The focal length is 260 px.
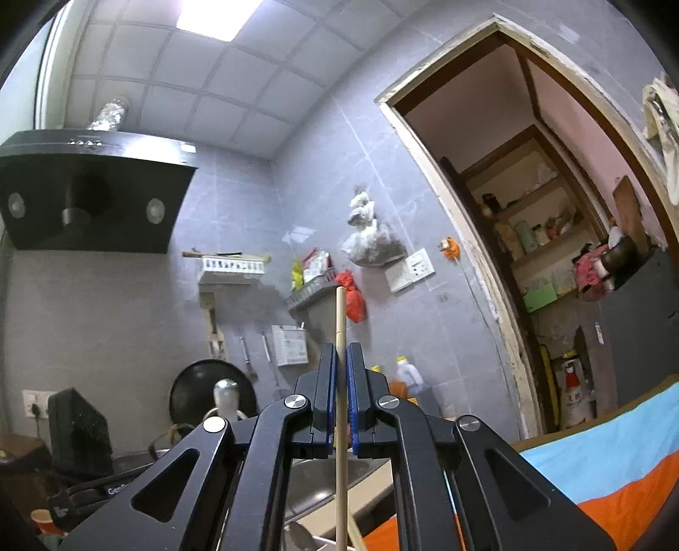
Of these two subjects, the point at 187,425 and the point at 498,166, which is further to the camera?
the point at 498,166

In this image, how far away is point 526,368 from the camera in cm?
57.3

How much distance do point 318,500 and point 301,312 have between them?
797mm

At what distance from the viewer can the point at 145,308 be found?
0.714 meters

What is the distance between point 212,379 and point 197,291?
341 mm

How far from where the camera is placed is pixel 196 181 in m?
1.069

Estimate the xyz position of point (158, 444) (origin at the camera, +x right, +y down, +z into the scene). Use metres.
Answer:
(-0.549, 0.496, 0.541)

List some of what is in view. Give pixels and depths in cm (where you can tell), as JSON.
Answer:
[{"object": "orange-and-blue cloth", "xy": [594, 479]}, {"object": "range hood", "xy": [93, 191]}, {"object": "open doorway", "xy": [531, 237], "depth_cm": 152.9}, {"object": "pale wooden chopstick", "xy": [340, 314]}]

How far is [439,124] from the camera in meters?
1.613

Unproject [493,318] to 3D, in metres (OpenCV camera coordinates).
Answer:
(0.448, 0.101, 0.647)

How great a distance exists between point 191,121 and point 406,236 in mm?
1251

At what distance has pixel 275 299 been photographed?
1112mm

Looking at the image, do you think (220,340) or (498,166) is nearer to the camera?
(220,340)

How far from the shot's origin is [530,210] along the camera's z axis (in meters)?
1.549

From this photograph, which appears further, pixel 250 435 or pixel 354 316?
pixel 354 316

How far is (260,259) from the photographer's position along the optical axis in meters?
0.998

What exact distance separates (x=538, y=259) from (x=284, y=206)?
180.5cm

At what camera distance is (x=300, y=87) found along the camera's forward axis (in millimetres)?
1083
